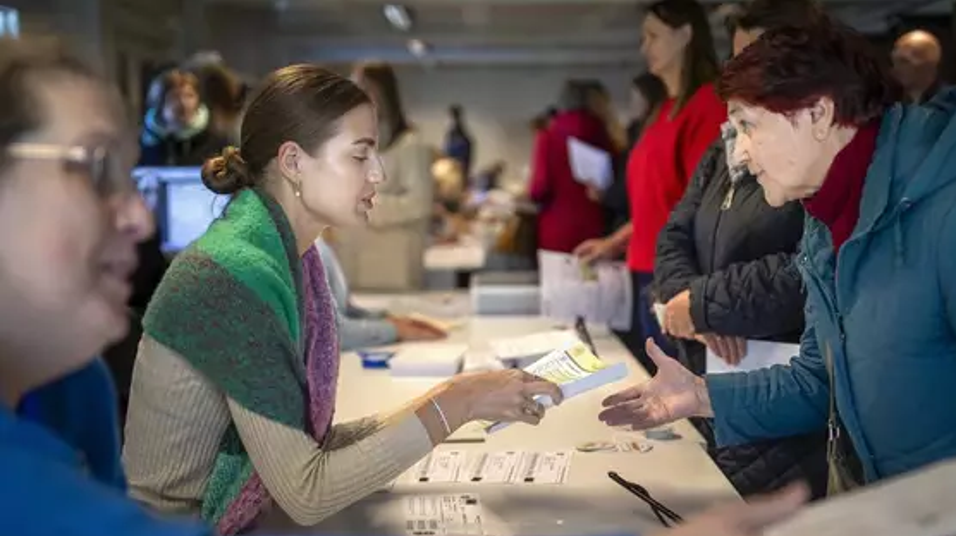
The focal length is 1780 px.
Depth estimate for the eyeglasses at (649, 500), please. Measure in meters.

2.943 meters

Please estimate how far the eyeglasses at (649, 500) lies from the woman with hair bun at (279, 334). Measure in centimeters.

69.1 centimeters

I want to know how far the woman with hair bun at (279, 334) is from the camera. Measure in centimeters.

266.3 centimeters

